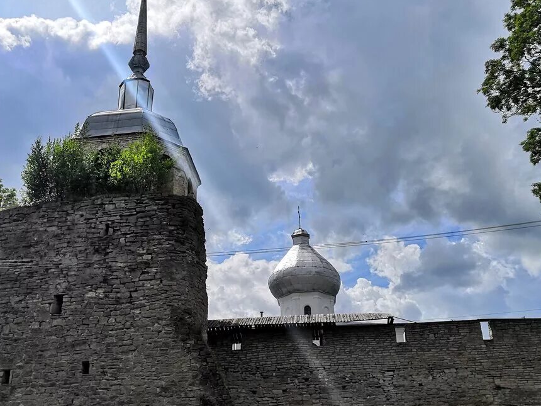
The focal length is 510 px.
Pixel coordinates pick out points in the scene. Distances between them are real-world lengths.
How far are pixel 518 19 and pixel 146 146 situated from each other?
1034 centimetres

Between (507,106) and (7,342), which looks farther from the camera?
(507,106)

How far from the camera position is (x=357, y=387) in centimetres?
1379

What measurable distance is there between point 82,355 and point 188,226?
155 inches

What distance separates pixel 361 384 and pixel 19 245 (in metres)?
9.83

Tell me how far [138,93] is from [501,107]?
1670 cm

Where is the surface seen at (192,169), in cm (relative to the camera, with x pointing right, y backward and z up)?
(-350, -2266, 146)

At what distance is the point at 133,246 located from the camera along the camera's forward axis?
12485 millimetres

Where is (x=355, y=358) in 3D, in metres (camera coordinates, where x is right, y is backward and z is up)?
(2.34, -14.15, -4.33)

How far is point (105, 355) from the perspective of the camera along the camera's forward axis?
11.4m

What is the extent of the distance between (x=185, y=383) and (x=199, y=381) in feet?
1.01

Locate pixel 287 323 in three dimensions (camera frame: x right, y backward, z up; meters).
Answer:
(0.45, -14.20, -3.37)

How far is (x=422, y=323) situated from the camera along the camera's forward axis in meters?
14.7

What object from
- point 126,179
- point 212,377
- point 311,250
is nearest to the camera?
point 212,377

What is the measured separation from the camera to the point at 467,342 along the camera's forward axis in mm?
14545

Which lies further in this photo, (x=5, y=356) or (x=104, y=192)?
(x=104, y=192)

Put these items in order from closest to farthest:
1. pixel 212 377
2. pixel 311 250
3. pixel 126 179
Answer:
pixel 212 377
pixel 126 179
pixel 311 250

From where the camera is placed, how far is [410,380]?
550 inches

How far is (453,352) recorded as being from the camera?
14410 millimetres

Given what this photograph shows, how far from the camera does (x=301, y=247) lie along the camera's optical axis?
93.7ft

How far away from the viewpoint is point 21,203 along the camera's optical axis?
14.5m

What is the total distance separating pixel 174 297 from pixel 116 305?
142cm
